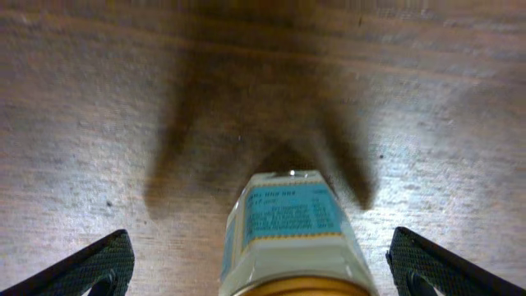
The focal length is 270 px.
- How far would my fingertips travel in a straight line to get to the container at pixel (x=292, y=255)?
- ~3.5 cm.
